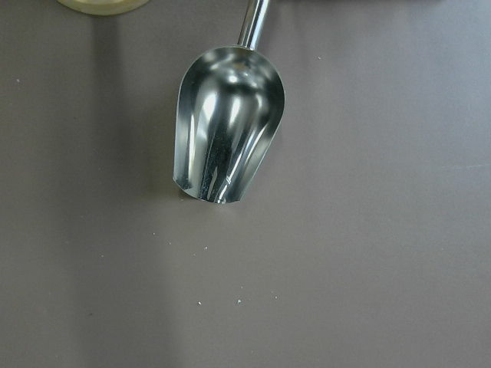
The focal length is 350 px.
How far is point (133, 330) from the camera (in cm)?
34.8
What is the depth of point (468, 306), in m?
0.37
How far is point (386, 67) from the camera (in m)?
0.37
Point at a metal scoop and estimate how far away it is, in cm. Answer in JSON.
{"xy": [229, 126], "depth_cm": 33.4}
